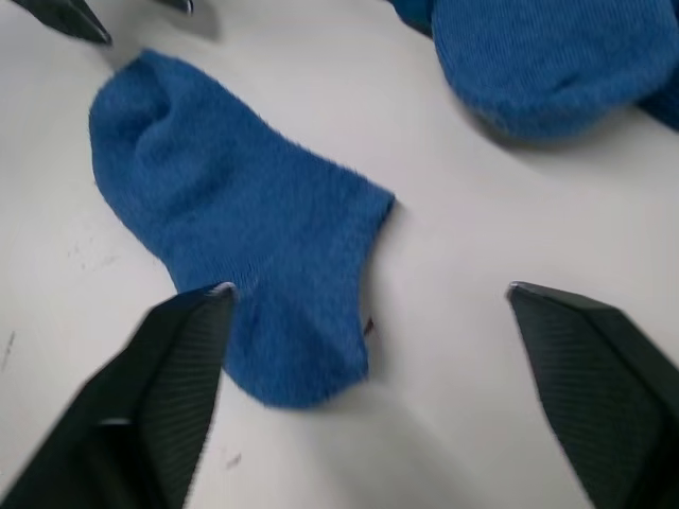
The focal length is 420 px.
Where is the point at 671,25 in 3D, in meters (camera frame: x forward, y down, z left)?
(0.130, -0.073, -0.106)

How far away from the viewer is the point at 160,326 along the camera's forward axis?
0.235ft

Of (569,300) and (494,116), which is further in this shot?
(494,116)

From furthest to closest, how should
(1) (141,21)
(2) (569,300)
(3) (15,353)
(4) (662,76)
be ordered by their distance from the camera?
(1) (141,21) > (3) (15,353) > (4) (662,76) > (2) (569,300)

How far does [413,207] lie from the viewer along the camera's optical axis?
15.2 cm

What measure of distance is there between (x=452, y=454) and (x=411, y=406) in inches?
0.68

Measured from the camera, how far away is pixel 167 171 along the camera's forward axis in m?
0.173

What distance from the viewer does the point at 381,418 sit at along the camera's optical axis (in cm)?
12.7

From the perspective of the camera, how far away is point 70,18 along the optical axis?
7.10 inches

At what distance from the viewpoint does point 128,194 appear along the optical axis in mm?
174

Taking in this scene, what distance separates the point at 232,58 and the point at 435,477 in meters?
0.200

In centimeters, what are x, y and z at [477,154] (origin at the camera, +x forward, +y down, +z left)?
(15.4, -3.7, -5.2)

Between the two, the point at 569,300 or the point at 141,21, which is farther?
the point at 141,21

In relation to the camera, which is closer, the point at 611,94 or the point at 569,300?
the point at 569,300

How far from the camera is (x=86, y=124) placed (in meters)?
0.208

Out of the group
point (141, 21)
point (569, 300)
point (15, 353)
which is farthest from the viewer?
point (141, 21)

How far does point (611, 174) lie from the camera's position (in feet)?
0.463

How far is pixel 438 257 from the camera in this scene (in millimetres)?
143

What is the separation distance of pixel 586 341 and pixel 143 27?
0.264 meters

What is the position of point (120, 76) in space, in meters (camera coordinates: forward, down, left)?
(0.191, -0.083, 0.102)

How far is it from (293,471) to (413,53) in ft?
0.560

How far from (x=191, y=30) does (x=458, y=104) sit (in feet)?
0.499

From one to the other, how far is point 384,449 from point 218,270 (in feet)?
0.273
